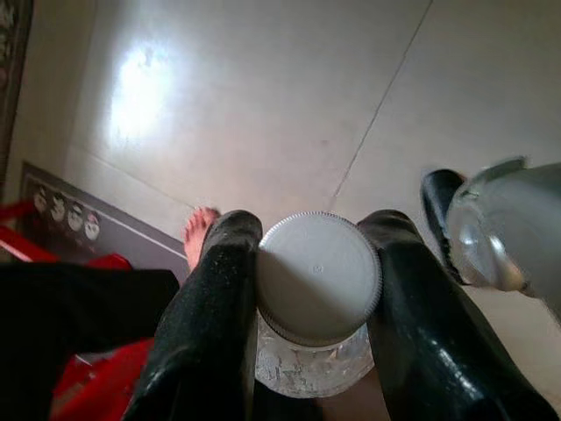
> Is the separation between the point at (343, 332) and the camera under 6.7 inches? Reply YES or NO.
YES
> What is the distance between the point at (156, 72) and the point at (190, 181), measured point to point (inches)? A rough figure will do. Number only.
9
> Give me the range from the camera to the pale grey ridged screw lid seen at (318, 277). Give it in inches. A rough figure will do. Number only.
3
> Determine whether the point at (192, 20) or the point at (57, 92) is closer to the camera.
point at (192, 20)
